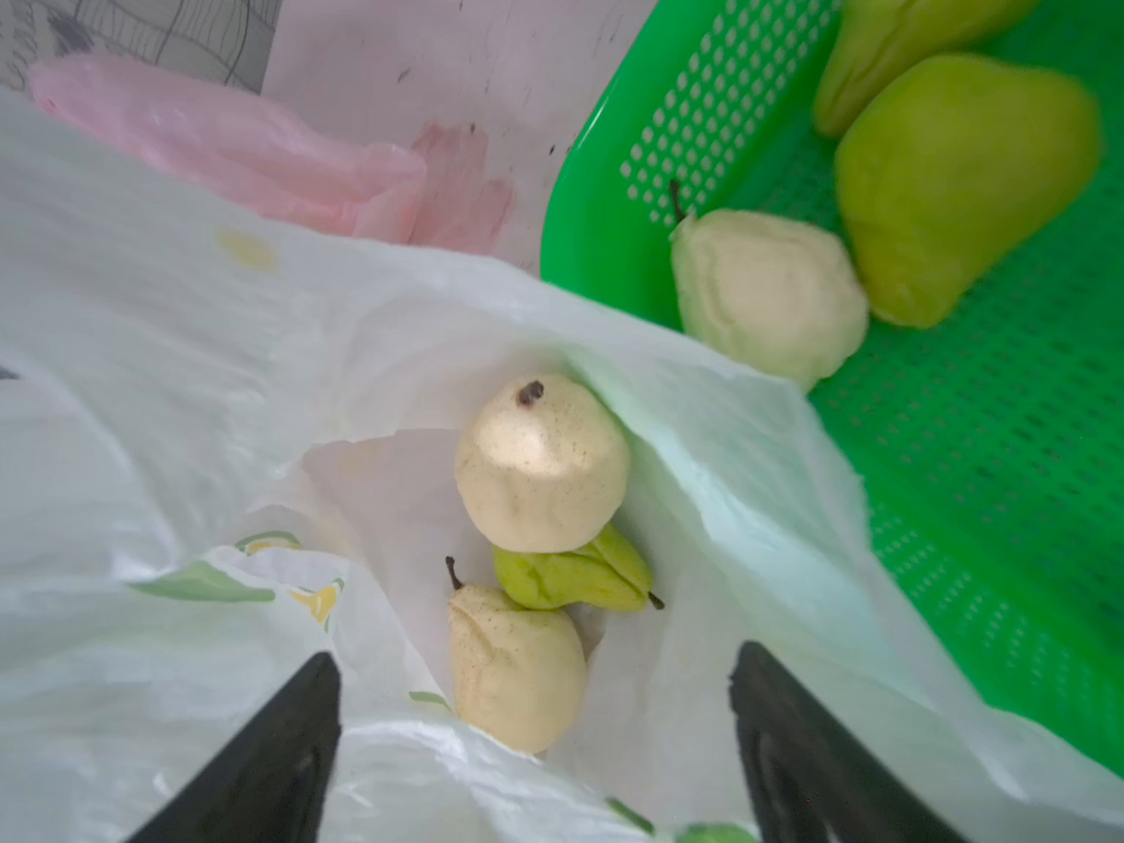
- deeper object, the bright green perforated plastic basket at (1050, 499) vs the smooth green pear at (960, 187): the bright green perforated plastic basket
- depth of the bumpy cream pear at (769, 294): 7.4 inches
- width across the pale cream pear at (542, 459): 2.8 inches
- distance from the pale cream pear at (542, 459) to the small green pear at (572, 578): 3.3 inches
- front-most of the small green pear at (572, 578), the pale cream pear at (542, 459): the pale cream pear
